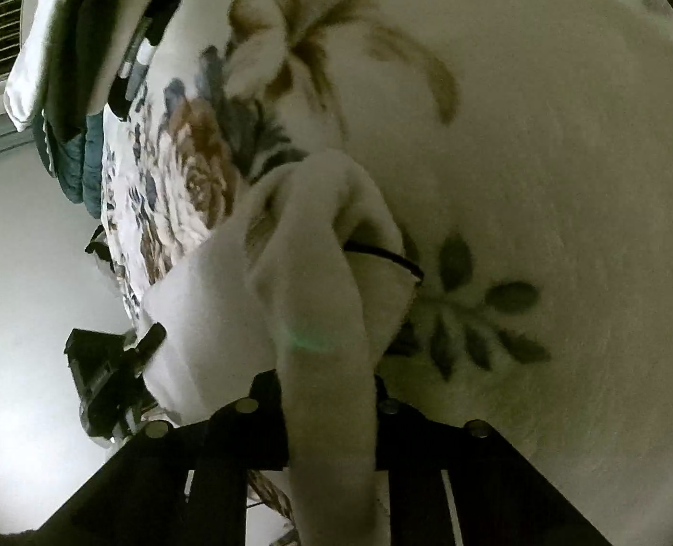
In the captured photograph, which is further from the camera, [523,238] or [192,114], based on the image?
[192,114]

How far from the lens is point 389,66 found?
9.0 centimetres

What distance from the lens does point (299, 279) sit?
8.9cm

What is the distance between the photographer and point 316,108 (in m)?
0.117

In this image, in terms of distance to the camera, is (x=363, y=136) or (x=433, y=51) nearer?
(x=433, y=51)

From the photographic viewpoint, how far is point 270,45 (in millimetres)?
124

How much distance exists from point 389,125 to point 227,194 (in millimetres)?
117

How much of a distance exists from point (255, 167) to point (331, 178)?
7.7cm

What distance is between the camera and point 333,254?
0.299 ft

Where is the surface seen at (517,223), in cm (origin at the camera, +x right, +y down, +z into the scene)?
(5.6, -1.5, 7.9)

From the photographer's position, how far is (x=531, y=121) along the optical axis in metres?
0.066

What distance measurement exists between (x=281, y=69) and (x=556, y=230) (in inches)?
5.53

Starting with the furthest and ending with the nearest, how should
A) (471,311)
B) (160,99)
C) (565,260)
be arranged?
(160,99)
(471,311)
(565,260)

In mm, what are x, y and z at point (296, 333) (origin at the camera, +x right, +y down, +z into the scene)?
(-12, 18, 86)

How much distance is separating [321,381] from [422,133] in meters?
0.086

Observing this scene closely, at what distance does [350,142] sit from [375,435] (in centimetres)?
10.5

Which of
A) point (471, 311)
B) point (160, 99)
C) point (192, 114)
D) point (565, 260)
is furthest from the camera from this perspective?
point (160, 99)

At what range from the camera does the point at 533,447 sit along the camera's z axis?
0.083 meters

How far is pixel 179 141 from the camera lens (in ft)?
0.682

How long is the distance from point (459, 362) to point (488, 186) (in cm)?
6.5

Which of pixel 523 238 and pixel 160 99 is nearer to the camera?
pixel 523 238

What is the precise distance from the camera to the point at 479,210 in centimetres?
8.6

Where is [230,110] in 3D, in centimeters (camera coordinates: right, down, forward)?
(-6.5, -10.2, 15.7)
